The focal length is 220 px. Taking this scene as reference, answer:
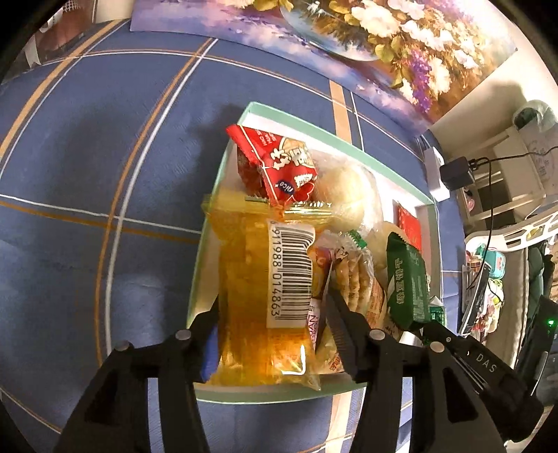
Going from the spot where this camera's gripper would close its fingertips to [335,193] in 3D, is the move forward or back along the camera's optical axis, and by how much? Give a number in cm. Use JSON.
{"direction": "forward", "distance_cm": 2.9}

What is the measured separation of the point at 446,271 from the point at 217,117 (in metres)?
0.429

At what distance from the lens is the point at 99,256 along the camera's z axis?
4.52 inches

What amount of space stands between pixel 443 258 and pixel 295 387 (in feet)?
1.116

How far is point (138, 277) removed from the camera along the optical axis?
12.6cm

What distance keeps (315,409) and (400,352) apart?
0.151m

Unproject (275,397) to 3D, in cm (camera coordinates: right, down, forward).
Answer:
(-0.2, 11.3, 12.1)

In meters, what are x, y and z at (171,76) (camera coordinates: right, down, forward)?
(-0.118, -0.181, 0.164)

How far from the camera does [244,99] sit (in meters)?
0.194

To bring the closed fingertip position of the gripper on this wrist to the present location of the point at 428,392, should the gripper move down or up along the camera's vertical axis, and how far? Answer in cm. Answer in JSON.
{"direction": "down", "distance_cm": 1.7}

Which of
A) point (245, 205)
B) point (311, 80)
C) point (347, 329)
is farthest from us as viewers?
point (311, 80)

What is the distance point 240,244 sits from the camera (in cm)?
9.1

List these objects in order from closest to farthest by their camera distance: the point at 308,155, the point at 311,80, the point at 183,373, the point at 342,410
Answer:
the point at 183,373 < the point at 308,155 < the point at 342,410 < the point at 311,80

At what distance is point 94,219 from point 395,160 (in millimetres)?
385

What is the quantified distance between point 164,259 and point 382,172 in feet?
0.805

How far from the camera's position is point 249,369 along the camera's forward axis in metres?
0.084

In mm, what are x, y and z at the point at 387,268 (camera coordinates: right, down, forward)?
(95, 26, 167)

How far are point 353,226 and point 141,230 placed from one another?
161 mm

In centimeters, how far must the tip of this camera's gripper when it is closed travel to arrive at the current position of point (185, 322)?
7.0

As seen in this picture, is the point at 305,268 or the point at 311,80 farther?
the point at 311,80

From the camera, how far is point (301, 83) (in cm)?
24.0

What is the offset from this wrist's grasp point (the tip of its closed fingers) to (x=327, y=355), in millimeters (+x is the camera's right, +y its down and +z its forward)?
(35, 49, 3)

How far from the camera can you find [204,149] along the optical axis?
0.542 feet

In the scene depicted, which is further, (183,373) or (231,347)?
(231,347)

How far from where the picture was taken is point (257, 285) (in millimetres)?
86

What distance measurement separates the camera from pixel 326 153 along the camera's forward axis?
20.9cm
